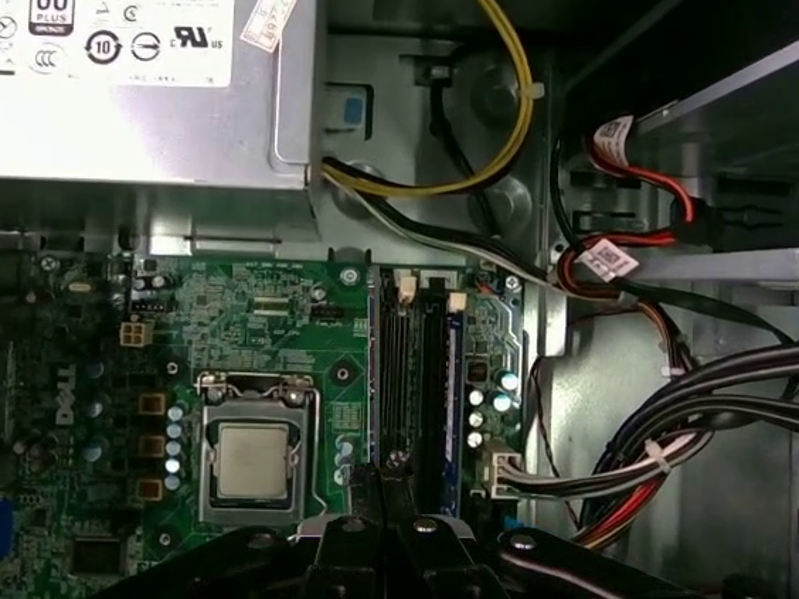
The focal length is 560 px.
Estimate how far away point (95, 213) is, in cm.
17.3
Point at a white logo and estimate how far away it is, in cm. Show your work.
Location: (67, 373)
Edge pixels: (64, 425), (67, 367)
Size in pixels = √((67 - 64)² + (425 - 367)²) = 58 px
Real size ≈ 2.6 cm
Depth = focal length × real size / size in pixels = 560 × 2.6 / 58 = 25.1 cm
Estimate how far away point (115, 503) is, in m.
0.245
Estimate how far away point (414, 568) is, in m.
0.097
